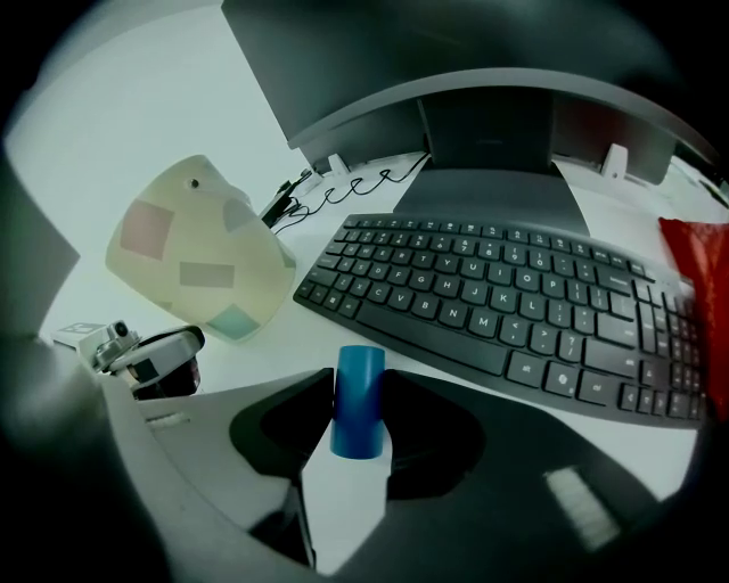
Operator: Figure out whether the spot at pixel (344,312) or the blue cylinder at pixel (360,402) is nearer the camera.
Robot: blue cylinder at pixel (360,402)
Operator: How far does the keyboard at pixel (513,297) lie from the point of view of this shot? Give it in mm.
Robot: 86
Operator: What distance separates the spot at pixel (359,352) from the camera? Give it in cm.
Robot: 9.9
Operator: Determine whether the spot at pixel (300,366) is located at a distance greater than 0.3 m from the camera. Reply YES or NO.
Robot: NO
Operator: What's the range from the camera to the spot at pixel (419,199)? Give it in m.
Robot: 0.194
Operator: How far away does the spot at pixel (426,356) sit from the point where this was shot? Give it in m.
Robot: 0.097
